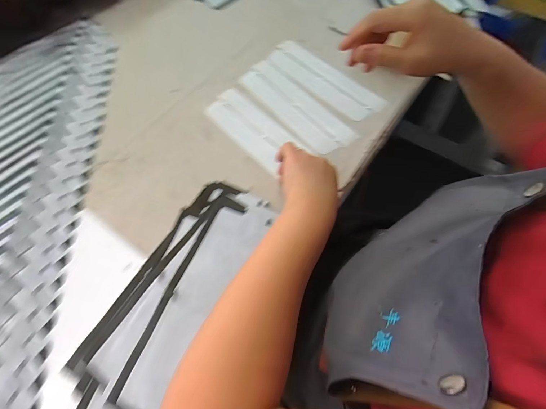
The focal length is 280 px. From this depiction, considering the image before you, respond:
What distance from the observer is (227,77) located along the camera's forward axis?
489 millimetres

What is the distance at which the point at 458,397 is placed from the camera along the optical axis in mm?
146

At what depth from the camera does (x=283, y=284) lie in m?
0.211

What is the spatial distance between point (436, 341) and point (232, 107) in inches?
16.07

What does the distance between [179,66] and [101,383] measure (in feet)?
1.550

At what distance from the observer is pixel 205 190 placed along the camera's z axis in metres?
0.384

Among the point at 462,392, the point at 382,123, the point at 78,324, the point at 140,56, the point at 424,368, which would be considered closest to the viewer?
the point at 462,392

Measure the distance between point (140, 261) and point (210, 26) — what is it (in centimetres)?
44.4

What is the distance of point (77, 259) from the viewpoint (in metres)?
0.353

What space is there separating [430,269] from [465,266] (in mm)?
44

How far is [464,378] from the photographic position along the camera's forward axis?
0.504 feet

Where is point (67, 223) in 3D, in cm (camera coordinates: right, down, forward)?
(-27.3, 2.6, 37.1)

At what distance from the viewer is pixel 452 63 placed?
0.863 ft

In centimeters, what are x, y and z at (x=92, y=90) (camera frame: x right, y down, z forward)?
(-30.5, -19.2, 47.0)

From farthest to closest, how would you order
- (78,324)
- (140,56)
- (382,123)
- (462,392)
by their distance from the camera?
1. (140,56)
2. (382,123)
3. (78,324)
4. (462,392)

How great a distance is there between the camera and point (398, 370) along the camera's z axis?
0.181 meters

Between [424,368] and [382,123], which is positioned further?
[382,123]

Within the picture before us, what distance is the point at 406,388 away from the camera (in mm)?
161

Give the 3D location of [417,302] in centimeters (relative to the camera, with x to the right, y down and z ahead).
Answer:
(11.3, 7.7, 21.8)

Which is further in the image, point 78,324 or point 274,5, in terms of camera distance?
point 274,5

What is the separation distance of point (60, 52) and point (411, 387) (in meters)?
0.679

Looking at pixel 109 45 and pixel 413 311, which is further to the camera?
pixel 109 45

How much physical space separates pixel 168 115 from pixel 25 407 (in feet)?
1.299
